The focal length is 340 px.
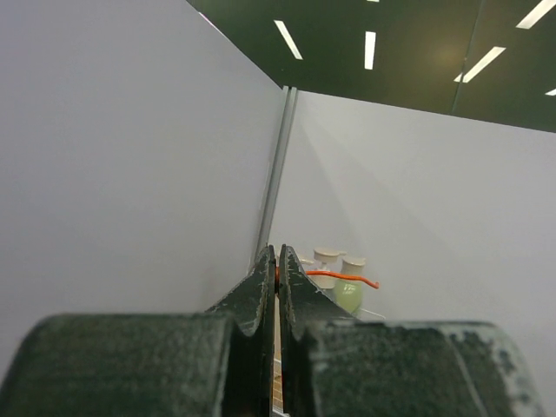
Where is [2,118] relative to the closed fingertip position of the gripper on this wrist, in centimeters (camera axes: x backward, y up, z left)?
(-10.5, 8.8, 21.0)

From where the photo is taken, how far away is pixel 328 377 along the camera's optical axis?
0.100 ft

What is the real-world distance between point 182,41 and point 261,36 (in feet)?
8.535

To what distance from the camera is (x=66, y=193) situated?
0.317 metres

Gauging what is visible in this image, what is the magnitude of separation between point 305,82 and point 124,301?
10.123ft

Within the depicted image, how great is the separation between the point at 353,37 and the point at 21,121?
2617 mm

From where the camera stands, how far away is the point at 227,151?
1.954ft

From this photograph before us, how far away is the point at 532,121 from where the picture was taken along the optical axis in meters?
2.854

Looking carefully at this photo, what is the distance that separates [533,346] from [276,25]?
257.5 cm

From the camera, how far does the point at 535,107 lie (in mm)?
2701

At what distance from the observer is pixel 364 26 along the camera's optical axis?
2.359m

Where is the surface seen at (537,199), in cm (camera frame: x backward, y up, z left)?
(-68.7, 2.0, -51.7)

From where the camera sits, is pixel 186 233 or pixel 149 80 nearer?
pixel 149 80

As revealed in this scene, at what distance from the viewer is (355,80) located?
9.736ft

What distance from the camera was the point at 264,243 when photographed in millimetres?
828

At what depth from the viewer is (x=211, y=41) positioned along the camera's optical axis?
0.487m

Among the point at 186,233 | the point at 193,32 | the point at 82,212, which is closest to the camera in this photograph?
the point at 82,212

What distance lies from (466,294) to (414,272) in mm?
116

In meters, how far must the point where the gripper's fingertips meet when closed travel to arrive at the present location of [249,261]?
0.671

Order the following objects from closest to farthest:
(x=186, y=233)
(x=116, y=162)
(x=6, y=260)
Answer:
(x=6, y=260)
(x=116, y=162)
(x=186, y=233)

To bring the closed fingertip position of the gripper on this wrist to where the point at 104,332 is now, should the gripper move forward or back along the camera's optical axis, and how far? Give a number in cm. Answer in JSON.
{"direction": "back", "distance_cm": 11.6}

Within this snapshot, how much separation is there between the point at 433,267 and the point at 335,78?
2600mm

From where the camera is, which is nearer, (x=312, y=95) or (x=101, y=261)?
(x=101, y=261)

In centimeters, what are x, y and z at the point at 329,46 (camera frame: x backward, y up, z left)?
(-263.7, 126.8, -36.0)

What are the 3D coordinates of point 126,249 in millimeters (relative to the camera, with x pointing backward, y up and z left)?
(-407, -49, 189)

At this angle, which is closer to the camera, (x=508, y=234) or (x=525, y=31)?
(x=508, y=234)

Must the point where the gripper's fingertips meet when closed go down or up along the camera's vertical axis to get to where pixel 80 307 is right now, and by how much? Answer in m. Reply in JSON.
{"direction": "down", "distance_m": 0.084}
